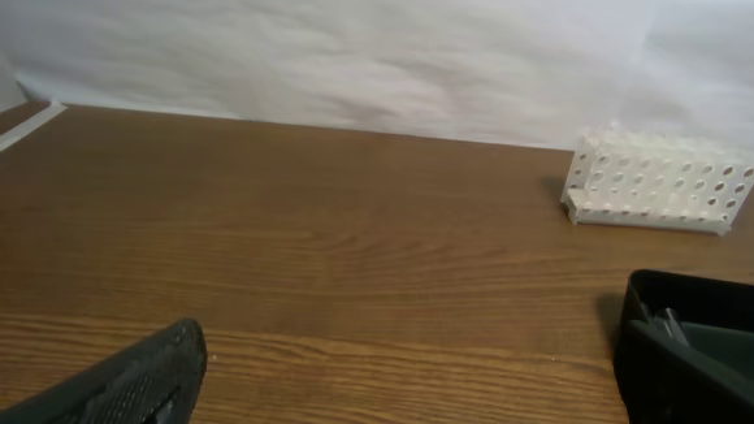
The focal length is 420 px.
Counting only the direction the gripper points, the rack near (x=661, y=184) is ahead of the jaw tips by 35.3cm.
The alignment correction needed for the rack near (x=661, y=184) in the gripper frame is 25.1cm to the right and 12.1cm down.
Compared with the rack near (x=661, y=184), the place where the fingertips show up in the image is lower.
